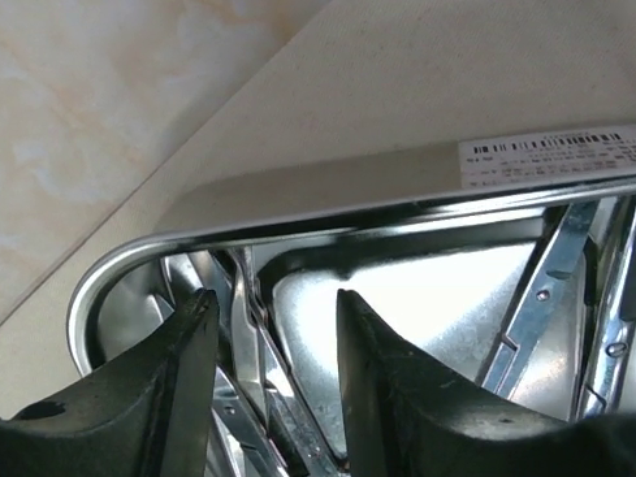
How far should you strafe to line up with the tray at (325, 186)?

It's 0.012 m right.

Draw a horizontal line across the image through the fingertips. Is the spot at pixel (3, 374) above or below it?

In the image, the spot at pixel (3, 374) is below the fingertips.

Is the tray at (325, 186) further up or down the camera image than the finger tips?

The tray at (325, 186) is further up in the camera image.

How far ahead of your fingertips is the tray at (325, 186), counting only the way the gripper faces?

Estimated 0.016 m.

